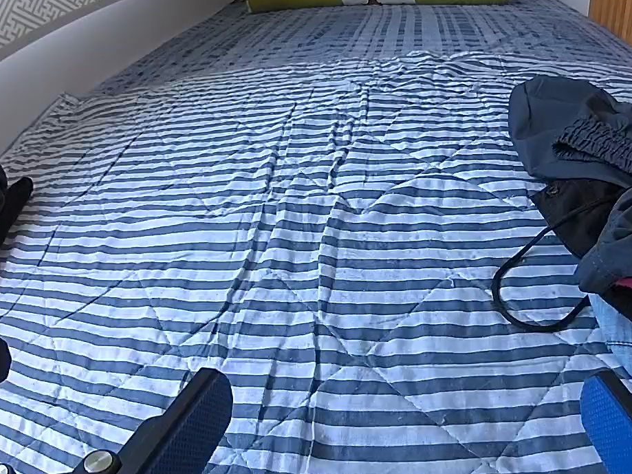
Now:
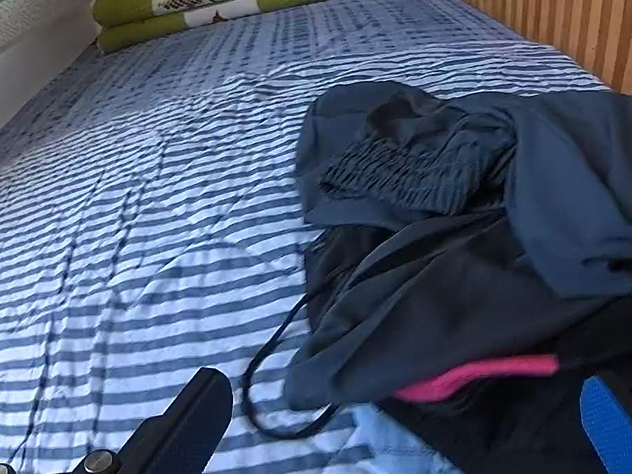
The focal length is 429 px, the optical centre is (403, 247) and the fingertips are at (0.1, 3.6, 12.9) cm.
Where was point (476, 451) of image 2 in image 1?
out of view
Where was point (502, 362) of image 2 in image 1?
out of view
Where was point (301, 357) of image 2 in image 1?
[609, 241]
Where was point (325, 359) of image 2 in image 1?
[631, 241]
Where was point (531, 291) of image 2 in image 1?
out of view
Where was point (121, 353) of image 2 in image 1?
[355, 248]
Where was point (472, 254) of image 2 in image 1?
out of view
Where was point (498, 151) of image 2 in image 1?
out of view
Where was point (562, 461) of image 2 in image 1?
out of view
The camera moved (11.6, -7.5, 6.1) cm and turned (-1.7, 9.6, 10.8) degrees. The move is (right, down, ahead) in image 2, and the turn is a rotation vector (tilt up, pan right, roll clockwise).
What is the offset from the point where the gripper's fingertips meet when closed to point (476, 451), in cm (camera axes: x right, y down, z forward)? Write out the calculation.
Match in image 1: out of view, so can't triangulate
Depth by eye ≈ 18.8 cm
Right of the camera ≈ 3.5 cm
Down from the camera ≈ 9.9 cm
From the fingertips = (right, down, depth) - fingertips = (3.5, 9.9, 18.8) - (0.1, 3.6, 12.9) = (3.4, 6.3, 5.9) cm
Would the fingertips close on that exact spot? no
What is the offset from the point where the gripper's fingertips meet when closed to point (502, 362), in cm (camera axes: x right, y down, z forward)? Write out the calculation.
Match in image 1: out of view, so can't triangulate
Depth by eye ≈ 16.3 cm
Right of the camera ≈ 3.9 cm
Down from the camera ≈ 4.6 cm
From the fingertips = (right, down, depth) - fingertips = (3.9, 4.6, 16.3) - (0.1, 3.6, 12.9) = (3.8, 1.0, 3.4) cm
Would the fingertips close on that exact spot? no
